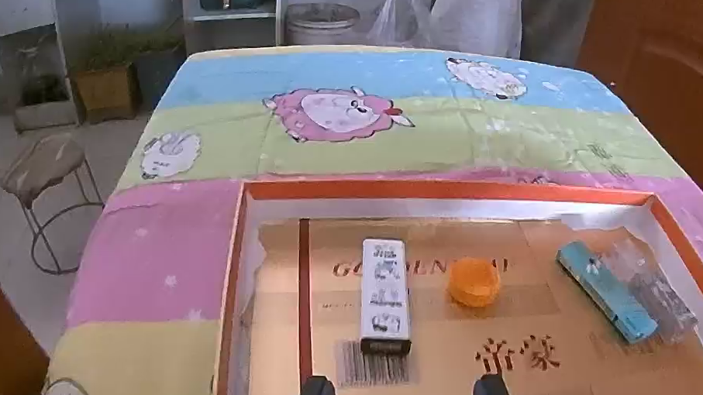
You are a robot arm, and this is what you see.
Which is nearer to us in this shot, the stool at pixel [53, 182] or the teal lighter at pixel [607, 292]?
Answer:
The teal lighter.
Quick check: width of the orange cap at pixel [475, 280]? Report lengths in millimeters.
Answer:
32 millimeters.
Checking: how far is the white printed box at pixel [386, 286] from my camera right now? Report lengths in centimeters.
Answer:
25.5 centimeters.
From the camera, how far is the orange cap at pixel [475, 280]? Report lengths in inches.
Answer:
10.6 inches.
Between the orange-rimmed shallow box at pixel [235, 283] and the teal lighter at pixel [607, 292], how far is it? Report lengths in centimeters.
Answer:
21.8 centimeters.
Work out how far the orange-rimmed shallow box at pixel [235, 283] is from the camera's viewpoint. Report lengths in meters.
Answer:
0.236 meters.
